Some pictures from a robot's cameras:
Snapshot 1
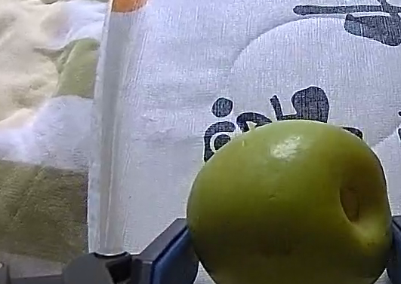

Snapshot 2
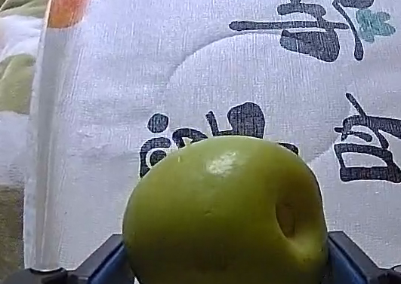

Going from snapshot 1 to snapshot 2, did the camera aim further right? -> yes
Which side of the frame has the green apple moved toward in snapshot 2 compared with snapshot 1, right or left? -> left
